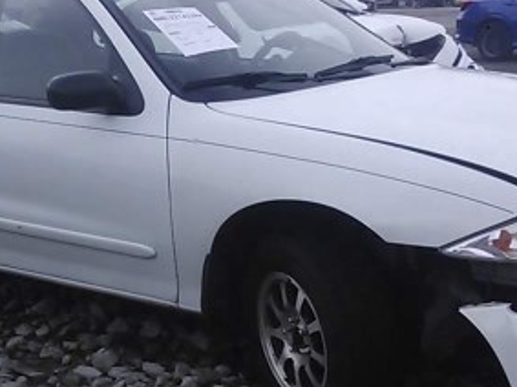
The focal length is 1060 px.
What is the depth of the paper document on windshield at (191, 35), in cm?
399.8
